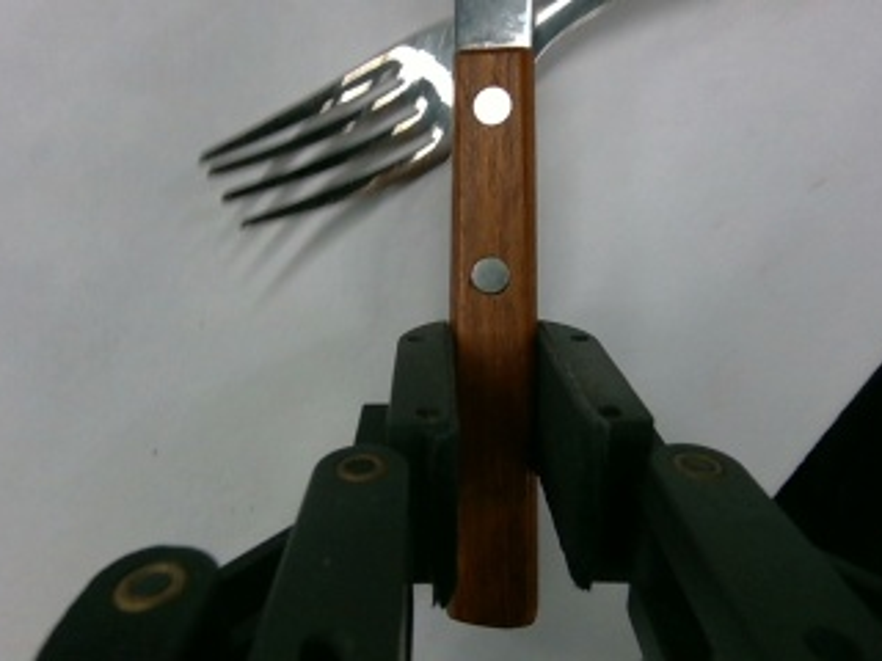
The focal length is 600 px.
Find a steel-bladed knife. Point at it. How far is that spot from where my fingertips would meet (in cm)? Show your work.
Where the fingertips would meet: pixel (494, 370), depth ≈ 11.4 cm
Steel-bladed knife: pixel (494, 342), depth ≈ 8.9 cm
Ahead = object depth − fingertip depth = 8.9 − 11.4 = -2.5 cm
Right of the fingertips ≈ -0.2 cm
Down from the fingertips ≈ -0.6 cm
Total distance = √(ahead² + right² + down²) = √((-2.5)² + (-0.2)² + (-0.6)²) = 2.6 cm
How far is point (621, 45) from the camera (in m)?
0.120
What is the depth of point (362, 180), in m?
0.118
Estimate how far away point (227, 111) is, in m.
0.117
